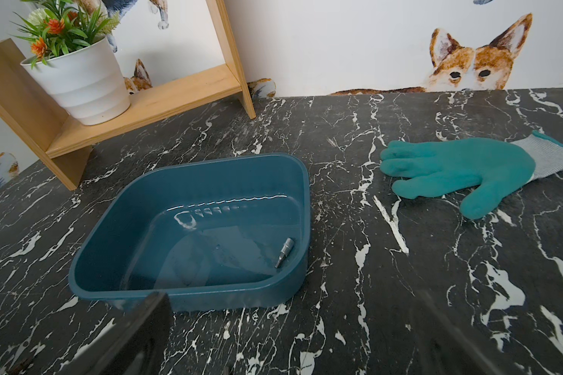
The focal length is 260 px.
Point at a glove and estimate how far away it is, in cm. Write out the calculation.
Position in the image: (448, 166)
Edge pixels: (393, 182), (558, 171)
Size in the image = sqrt((558 - 393)^2 + (182 - 171)^2) = 165 px
True size ≈ 19.4 cm
Distance = focal length * true size / size in the image = 260 * 19.4 / 165 = 30.6 cm
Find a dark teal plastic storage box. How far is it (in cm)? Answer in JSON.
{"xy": [189, 236], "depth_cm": 34.0}
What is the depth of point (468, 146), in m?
0.343
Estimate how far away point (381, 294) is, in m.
0.247
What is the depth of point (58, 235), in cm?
39.1
